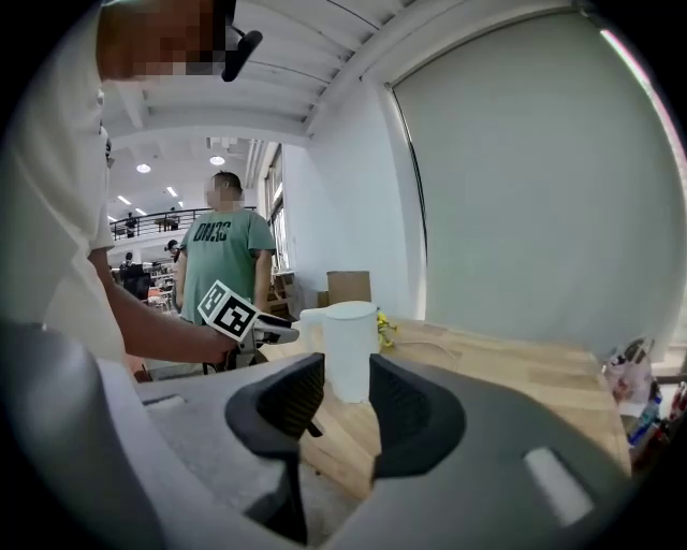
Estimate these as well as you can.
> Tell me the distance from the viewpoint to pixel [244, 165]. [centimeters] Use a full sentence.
The depth of pixel [244, 165] is 558.8 cm.
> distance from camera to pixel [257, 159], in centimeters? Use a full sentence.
Pixel [257, 159] is at a depth of 508.6 cm.
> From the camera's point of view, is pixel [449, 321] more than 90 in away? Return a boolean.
false
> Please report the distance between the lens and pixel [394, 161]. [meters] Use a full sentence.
The distance between the lens and pixel [394, 161] is 0.893 m.
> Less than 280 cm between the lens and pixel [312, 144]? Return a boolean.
true
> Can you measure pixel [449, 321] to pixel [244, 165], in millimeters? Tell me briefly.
Straight-line distance, pixel [449, 321] to pixel [244, 165]: 8416 mm.
